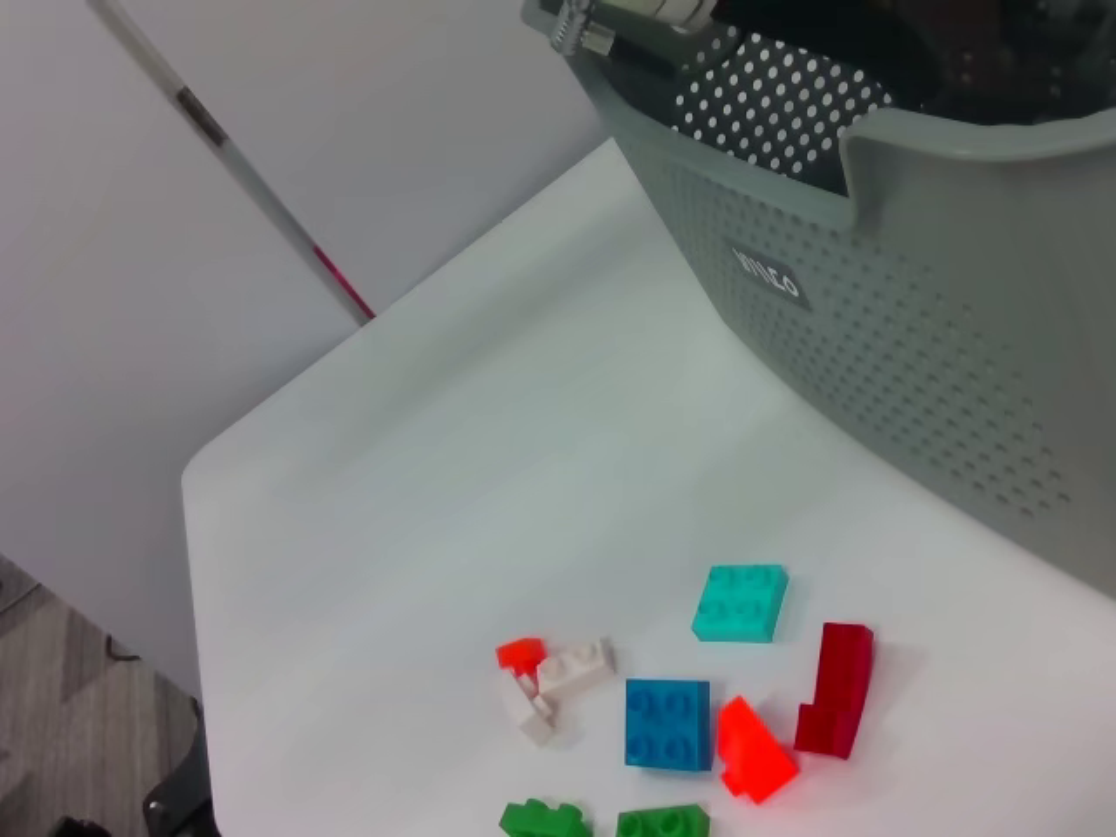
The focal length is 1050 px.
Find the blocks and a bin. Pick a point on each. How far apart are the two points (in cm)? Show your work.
Blocks: at (666, 722), depth ≈ 38.1 cm
Bin: at (942, 333), depth ≈ 29.7 cm
Difference across the image ≈ 14.9 cm
Depth difference = 38.1 − 29.7 = 8.4 cm
Straight-line distance = √(difference across the image² + depth difference²) = √(14.9² + 8.4²) = 17.1 cm
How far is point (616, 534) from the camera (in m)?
0.493
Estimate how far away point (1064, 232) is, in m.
0.222
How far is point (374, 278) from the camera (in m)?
0.835
